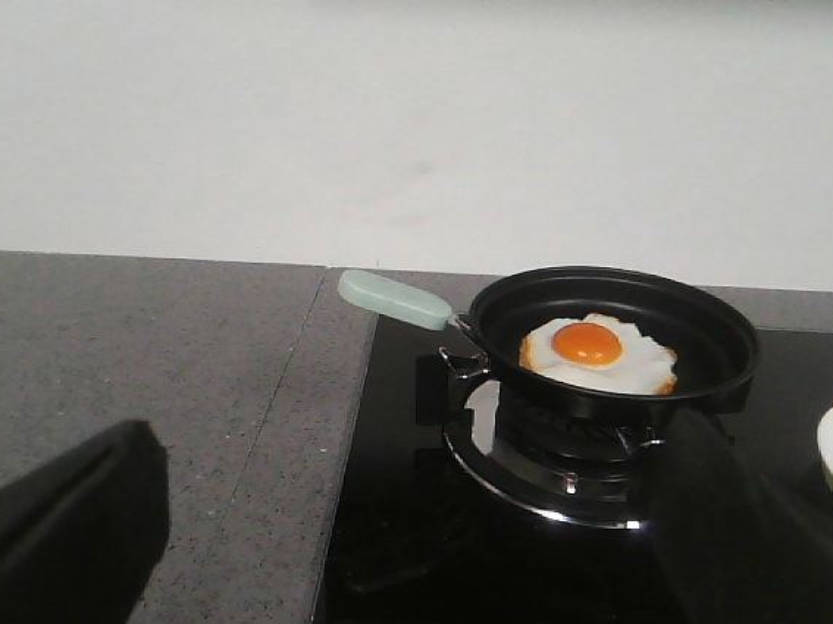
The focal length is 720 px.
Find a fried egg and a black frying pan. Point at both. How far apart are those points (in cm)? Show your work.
Fried egg: at (597, 357), depth ≈ 41.2 cm
Black frying pan: at (714, 342), depth ≈ 43.9 cm
Difference across the image ≈ 7.7 cm
Depth difference = 43.9 - 41.2 = 2.7 cm
Total distance = √(difference across the image² + depth difference²) = √(7.7² + 2.7²) = 8.2 cm
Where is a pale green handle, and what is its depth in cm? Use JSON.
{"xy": [391, 298], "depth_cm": 38.6}
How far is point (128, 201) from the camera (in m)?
0.686
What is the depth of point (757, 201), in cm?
67.5
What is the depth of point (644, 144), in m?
0.651
